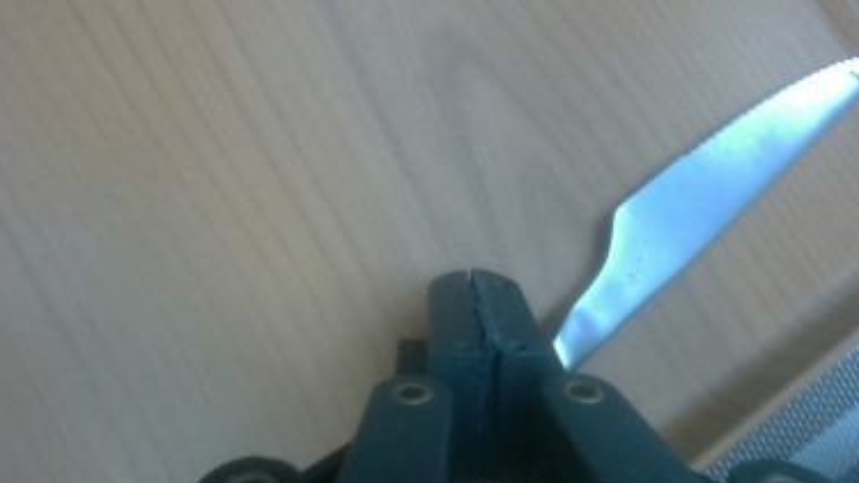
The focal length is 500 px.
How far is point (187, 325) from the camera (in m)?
0.11
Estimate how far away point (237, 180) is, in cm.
11.2
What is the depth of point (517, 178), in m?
0.12
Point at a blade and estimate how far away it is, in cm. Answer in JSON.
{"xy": [731, 162], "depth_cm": 13.1}
